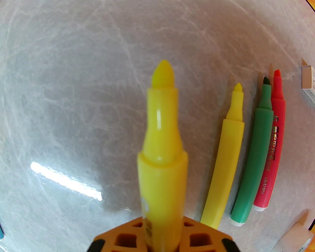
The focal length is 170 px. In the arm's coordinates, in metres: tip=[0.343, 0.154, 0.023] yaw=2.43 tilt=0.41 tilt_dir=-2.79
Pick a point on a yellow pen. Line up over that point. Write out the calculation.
Yellow pen: at (161, 147)
Spot straight below the gripper: (157, 203)
Offset right in the picture ≈ -0.008 m, ignoring height (the point only appears right of the landing spot because of the viewpoint)
Offset up in the picture ≈ 0.050 m
Picture right, in the arm's axes = (cos(yaw), sin(yaw)) = (cos(2.43), sin(2.43)) = (-0.757, 0.653)
Picture up, in the arm's axes = (-sin(yaw), cos(yaw)) = (-0.653, -0.757)
Move = offset right · picture right + offset up · picture up = -0.008 · (-0.757, 0.653) + 0.050 · (-0.653, -0.757) = (-0.027, -0.043) m
Target = tip + move = (0.343, 0.154) + (-0.027, -0.043) = (0.316, 0.111) m
Length of the move = √((-0.027)² + (-0.043)²) = 0.051 m
Lined up before the move (within 0.02 m)? 0.051 ≥ 0.02, so no
